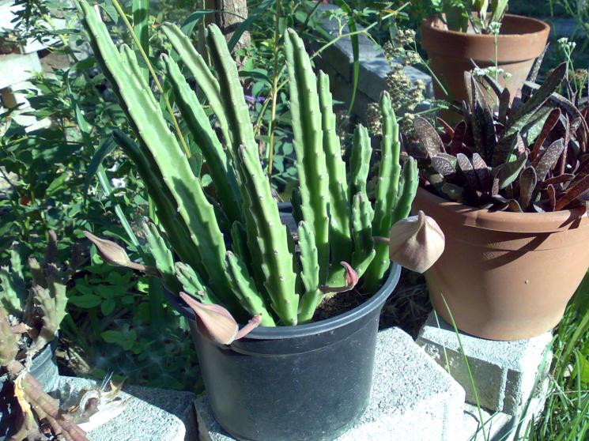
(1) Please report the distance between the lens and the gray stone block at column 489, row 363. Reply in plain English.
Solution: From where the picture was taken, the gray stone block at column 489, row 363 is about 1159 millimeters away.
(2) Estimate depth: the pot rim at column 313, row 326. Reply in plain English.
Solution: The z-distance from the camera to the pot rim at column 313, row 326 is 913 millimeters.
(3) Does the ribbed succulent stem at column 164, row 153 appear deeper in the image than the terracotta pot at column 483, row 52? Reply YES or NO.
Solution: NO
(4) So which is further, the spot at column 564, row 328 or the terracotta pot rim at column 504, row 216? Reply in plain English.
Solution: Seen from the camera, of the spot at column 564, row 328 and the terracotta pot rim at column 504, row 216 the further one is the spot at column 564, row 328.
